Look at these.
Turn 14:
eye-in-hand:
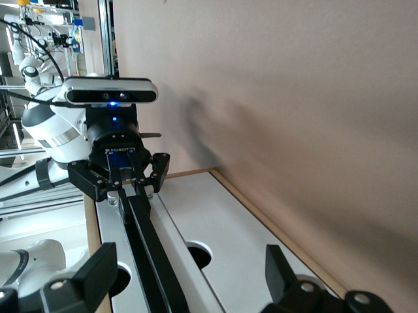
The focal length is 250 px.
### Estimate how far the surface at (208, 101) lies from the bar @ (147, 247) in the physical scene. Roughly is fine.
Close to 0.27 m.

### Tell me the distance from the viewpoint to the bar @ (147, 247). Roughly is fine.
0.21 m.

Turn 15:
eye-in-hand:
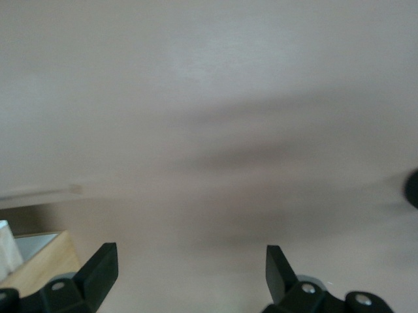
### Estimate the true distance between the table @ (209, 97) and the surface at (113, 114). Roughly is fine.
Roughly 0.20 m.

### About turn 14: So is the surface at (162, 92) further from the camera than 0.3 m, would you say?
Yes.

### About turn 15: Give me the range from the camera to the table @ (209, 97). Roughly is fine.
Maybe 0.48 m.

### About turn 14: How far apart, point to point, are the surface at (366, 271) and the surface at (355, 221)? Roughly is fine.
It comes to 0.04 m.

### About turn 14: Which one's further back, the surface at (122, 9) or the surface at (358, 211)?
the surface at (122, 9)

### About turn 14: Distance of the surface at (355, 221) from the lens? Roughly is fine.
I'd estimate 0.21 m.

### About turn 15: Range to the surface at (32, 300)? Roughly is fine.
Its depth is about 0.11 m.

